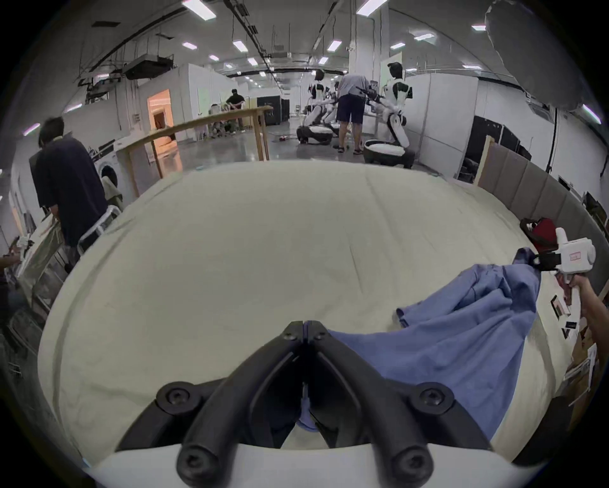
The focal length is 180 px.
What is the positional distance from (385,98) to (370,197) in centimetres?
197.1

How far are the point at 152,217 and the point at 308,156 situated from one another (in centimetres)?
253.7

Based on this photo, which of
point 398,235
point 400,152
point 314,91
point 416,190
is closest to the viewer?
point 398,235

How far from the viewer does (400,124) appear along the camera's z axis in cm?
180.4

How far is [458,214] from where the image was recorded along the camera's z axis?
19.37 inches

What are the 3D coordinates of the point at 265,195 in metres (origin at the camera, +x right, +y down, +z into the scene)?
(-0.119, -0.150, 0.528)

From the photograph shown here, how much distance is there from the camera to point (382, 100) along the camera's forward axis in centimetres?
151.6

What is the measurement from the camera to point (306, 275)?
0.991ft

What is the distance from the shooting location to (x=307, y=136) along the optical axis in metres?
3.036

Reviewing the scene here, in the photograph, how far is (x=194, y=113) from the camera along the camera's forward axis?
14.235ft

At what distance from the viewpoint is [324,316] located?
24.6 cm

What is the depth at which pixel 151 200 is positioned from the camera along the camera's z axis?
559 mm

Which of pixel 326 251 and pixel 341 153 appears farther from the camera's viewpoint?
pixel 341 153

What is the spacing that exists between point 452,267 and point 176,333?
0.538 metres

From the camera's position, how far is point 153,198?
22.82 inches

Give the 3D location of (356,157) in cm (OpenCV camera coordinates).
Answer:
(82.8, -138.1, 257.9)

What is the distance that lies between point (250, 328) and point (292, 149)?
3.286m

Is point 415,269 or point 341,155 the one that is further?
point 341,155

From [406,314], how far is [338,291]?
114 millimetres

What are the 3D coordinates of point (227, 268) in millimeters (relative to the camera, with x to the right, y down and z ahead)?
(-142, 44, 312)

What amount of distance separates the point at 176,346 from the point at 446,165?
3.321 m

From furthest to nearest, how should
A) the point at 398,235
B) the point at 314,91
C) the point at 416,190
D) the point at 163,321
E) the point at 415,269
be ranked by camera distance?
the point at 314,91
the point at 416,190
the point at 398,235
the point at 415,269
the point at 163,321

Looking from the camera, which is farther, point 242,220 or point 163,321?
point 242,220
